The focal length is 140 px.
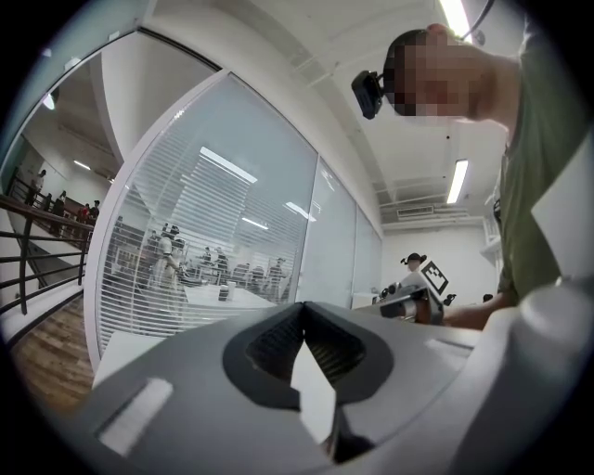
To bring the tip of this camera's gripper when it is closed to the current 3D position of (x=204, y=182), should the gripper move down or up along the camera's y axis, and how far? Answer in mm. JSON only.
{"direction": "up", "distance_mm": 290}

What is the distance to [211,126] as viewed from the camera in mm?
557

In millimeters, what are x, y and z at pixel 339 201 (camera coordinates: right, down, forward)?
(467, -361, 1546)

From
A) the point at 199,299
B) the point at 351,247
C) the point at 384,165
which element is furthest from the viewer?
the point at 384,165

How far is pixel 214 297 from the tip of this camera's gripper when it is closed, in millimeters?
660

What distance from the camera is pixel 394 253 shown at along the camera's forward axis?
3158mm

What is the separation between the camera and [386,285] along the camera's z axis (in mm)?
3019

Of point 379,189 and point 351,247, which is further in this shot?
point 379,189

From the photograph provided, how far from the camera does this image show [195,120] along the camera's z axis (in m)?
0.490

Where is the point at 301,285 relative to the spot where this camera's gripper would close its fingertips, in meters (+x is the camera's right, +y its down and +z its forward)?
(0.013, 0.323, 0.864)

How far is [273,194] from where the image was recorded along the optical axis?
0.853 m

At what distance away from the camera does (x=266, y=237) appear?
805 mm

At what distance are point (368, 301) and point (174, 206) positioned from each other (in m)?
1.909

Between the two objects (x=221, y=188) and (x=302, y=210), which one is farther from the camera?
(x=302, y=210)

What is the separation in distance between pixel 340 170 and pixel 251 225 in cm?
138.4

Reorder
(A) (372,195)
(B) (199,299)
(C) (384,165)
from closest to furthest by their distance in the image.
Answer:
(B) (199,299)
(C) (384,165)
(A) (372,195)

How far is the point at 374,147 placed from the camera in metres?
1.948

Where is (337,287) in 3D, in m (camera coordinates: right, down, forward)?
(0.405, 0.560, 1.373)

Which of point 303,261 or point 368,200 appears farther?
point 368,200

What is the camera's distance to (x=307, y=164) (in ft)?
3.740

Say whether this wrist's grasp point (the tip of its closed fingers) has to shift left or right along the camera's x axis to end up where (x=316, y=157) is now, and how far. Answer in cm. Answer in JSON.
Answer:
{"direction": "right", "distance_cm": 16.4}

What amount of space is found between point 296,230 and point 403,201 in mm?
3077

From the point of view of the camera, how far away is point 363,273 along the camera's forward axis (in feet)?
6.680

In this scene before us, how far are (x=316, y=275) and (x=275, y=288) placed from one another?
420mm

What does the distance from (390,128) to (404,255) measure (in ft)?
9.407

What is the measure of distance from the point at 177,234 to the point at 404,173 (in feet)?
11.056

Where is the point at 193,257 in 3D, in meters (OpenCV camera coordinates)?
(-0.453, 0.105, 0.520)
